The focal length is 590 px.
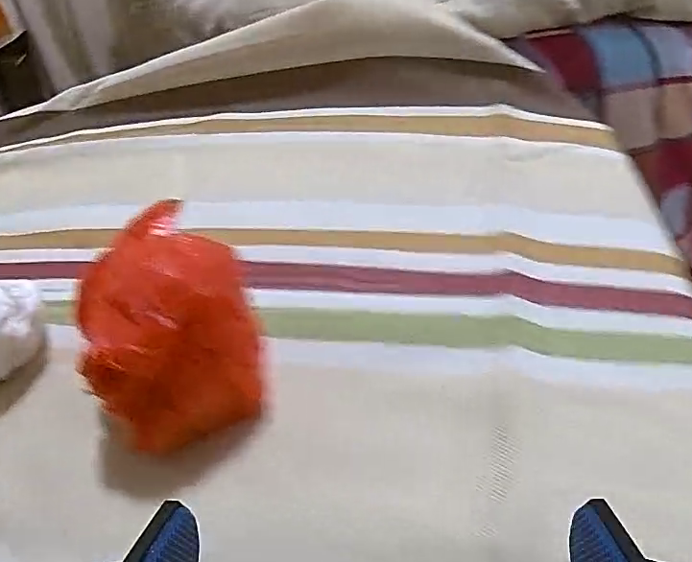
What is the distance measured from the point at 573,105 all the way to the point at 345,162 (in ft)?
0.408

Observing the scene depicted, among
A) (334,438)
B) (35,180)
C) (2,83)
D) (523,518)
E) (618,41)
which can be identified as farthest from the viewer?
(2,83)

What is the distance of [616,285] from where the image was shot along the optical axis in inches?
6.94

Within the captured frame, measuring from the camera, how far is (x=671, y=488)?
122mm

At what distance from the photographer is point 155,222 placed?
16.6 centimetres

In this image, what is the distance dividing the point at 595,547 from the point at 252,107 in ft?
0.870

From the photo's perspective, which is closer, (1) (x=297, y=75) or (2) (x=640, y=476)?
(2) (x=640, y=476)

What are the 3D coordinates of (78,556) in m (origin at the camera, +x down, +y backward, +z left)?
(0.067, -0.127, 0.069)

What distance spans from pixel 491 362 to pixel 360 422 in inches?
1.58

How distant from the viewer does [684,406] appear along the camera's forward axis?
13.9 cm

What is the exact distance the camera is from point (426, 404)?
0.151m

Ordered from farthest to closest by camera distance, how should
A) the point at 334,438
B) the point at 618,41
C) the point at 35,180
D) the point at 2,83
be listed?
the point at 2,83, the point at 618,41, the point at 35,180, the point at 334,438

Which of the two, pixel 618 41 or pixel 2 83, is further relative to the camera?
pixel 2 83

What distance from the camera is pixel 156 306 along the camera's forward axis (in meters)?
0.135

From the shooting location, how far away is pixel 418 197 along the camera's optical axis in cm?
22.1

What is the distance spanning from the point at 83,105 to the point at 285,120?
0.154m

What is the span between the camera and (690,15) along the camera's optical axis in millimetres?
446

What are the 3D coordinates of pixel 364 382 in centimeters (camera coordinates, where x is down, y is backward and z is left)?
(2.7, -15.9, -0.5)

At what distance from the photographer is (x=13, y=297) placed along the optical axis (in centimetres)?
17.1

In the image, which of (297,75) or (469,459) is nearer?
(469,459)

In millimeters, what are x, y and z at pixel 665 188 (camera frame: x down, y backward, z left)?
(-100, -520, -311)

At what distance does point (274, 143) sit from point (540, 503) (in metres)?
0.199

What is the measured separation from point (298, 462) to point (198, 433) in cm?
2.8
